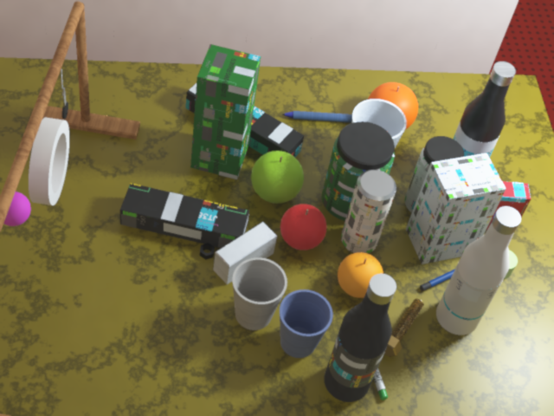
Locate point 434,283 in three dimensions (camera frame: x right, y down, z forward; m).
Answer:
(0.220, 0.106, 1.353)

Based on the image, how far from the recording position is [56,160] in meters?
1.246

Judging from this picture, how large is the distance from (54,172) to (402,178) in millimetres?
530

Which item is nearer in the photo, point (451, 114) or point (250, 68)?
point (250, 68)

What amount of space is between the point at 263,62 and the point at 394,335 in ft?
2.403

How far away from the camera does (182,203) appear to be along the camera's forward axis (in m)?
1.352

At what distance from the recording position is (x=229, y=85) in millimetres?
1284

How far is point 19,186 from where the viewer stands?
1.380 m

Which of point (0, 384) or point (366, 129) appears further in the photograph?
point (366, 129)

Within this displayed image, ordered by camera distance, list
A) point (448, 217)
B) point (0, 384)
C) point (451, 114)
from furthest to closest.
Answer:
point (451, 114) > point (448, 217) > point (0, 384)

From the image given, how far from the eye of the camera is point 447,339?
51.59 inches

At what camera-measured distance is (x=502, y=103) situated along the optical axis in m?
1.344

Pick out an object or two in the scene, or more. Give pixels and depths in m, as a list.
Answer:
- cup (260, 288): 1.291 m
- jar (352, 161): 1.309 m

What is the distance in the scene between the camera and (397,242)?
4.591 ft

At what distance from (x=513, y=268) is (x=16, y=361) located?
68.7 cm

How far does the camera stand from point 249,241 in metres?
1.313

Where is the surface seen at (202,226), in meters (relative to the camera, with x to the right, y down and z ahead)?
(-0.103, 0.026, 1.332)

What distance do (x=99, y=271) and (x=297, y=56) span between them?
69.7 centimetres
